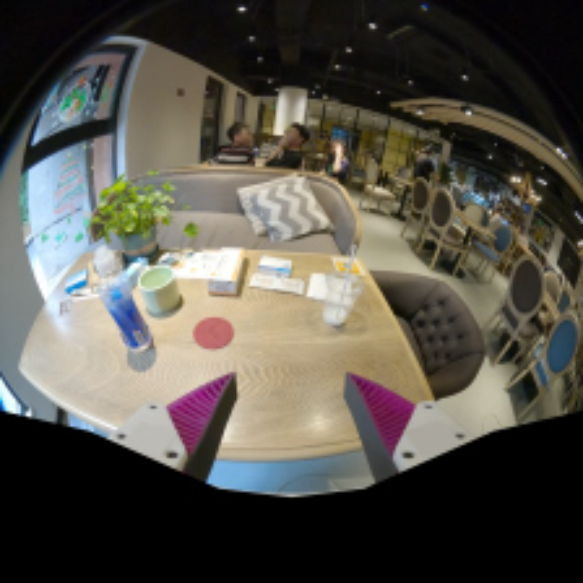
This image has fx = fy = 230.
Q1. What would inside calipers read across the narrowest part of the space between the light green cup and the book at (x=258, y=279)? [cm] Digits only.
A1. 19.3

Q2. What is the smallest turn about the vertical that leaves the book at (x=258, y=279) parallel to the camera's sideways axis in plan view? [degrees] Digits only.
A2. 4

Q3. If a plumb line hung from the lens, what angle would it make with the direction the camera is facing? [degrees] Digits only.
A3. 51

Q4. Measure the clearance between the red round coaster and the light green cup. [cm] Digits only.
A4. 7.9

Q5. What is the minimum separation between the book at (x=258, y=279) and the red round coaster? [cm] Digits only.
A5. 13.9

